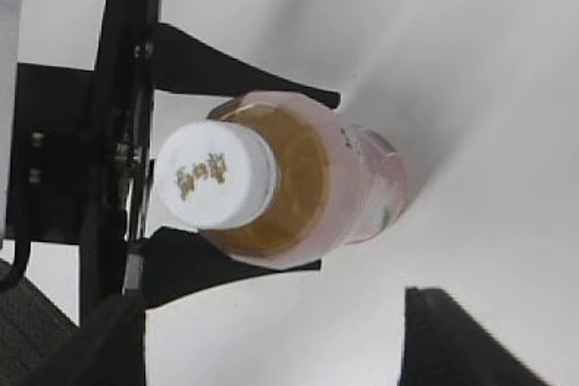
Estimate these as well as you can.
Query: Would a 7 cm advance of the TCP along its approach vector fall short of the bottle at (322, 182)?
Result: yes
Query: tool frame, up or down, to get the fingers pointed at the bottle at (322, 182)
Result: down
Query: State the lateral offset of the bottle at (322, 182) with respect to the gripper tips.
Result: 1.9 cm right
